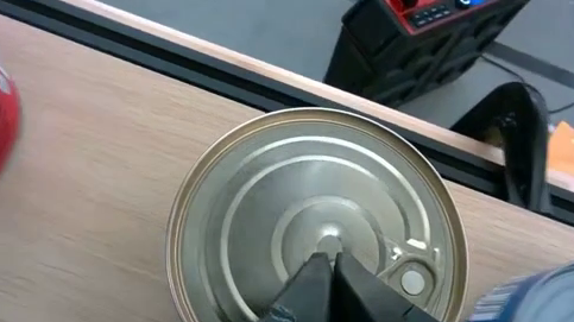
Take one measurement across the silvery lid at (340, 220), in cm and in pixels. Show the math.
Actual size ≈ 8.8 cm
Endpoints: (166, 242), (454, 207)
Apparent size = √((454 - 166)² + (242 - 207)²) = 290 px
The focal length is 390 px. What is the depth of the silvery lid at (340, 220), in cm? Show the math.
Depth = focal length × actual size / apparent size = 390 × 8.8 / 290 = 11.8 cm
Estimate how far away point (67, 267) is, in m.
0.13
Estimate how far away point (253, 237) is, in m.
0.11
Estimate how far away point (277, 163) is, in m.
0.12
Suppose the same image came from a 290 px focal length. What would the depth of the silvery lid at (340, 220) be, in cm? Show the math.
Depth = focal length × actual size / apparent size = 290 × 8.8 / 290 = 8.8 cm
